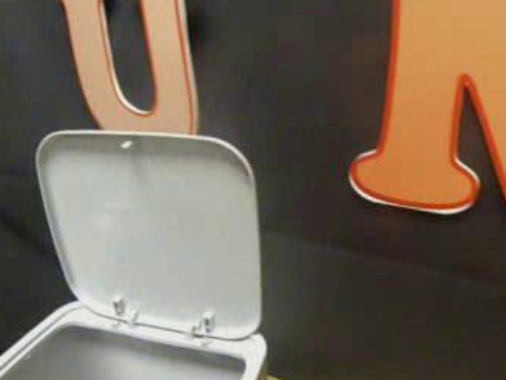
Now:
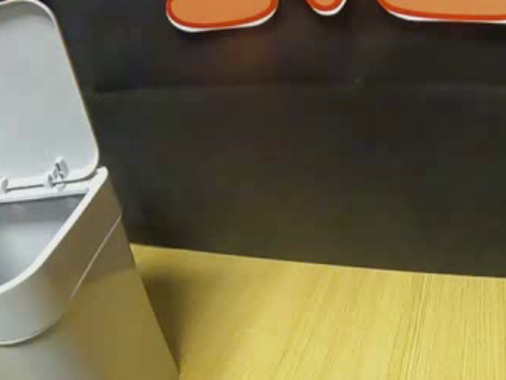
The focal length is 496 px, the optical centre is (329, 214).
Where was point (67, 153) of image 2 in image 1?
[221, 311]
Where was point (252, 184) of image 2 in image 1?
[382, 347]
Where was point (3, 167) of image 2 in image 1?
[138, 300]
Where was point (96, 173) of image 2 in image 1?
[250, 339]
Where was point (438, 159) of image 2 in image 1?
out of view
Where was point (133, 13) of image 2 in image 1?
[310, 157]
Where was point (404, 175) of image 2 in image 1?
out of view
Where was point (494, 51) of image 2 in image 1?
out of view
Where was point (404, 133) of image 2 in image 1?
out of view
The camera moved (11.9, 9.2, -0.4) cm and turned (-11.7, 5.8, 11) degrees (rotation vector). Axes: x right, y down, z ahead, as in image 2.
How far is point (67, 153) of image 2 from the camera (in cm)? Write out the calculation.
In image 1: (221, 311)
Lens distortion: too large to triangulate
Depth by eye ≈ 41.0 cm
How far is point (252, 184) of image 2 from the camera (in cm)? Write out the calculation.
In image 1: (382, 347)
Lens distortion: too large to triangulate
Depth by eye ≈ 59.8 cm
